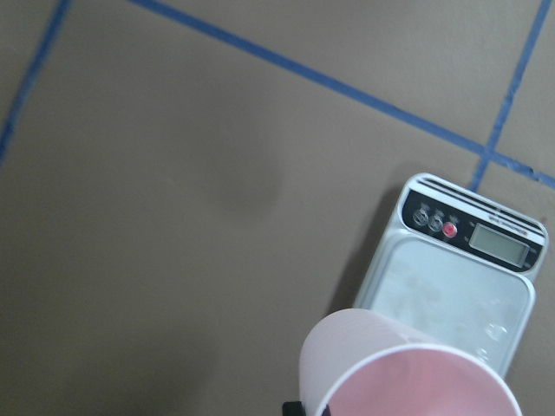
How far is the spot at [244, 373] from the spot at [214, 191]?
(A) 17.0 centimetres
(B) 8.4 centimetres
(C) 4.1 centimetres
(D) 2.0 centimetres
(A)
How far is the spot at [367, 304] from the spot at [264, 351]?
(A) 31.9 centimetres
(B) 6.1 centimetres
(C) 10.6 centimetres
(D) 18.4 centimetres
(C)
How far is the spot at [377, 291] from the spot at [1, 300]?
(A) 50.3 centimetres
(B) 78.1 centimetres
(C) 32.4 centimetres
(C)
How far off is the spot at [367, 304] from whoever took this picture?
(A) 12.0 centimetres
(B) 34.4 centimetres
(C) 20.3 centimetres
(B)
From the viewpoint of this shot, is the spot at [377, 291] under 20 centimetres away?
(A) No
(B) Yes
(A)
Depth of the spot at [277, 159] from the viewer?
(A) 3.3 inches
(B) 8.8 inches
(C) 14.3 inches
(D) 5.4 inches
(C)
